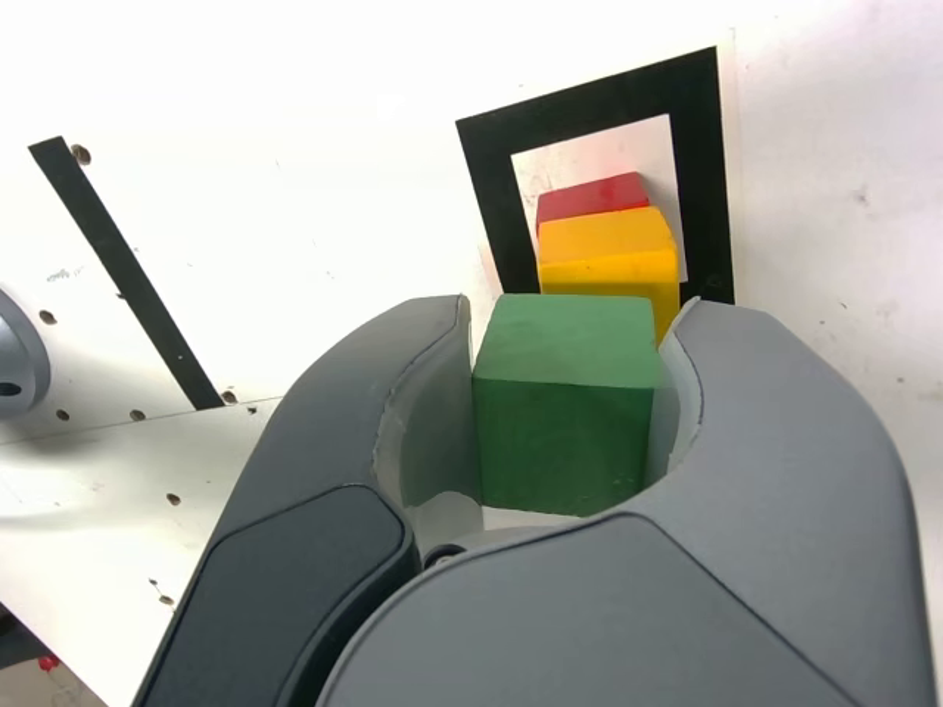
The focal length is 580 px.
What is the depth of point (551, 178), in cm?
23.3
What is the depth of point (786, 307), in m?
0.246
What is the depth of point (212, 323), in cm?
29.3
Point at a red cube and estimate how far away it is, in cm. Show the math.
Location: (591, 196)
Edges: (537, 208), (645, 188)
Span in the image = √((645 - 537)² + (208 - 188)²) = 110 px
Real span ≈ 4.0 cm
Distance = focal length · real span / span in the image = 580 · 4.0 / 110 = 21.1 cm
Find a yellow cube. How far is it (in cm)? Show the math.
Location: (607, 261)
Edges: (540, 280), (677, 273)
Span in the image = √((677 - 540)² + (280 - 273)²) = 137 px
Real span ≈ 3.8 cm
Distance = focal length · real span / span in the image = 580 · 3.8 / 137 = 16.1 cm
